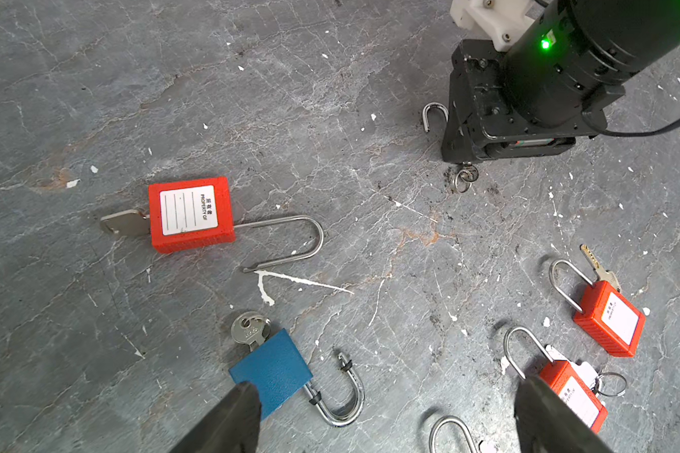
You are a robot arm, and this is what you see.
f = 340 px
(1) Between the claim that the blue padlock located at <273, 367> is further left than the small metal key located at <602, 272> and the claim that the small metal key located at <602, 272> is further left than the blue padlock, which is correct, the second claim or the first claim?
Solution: the first claim
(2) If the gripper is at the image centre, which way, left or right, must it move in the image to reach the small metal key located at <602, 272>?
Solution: right
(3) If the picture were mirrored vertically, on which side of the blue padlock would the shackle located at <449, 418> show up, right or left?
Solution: right
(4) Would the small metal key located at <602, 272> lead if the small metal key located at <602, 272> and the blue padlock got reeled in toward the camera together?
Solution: no
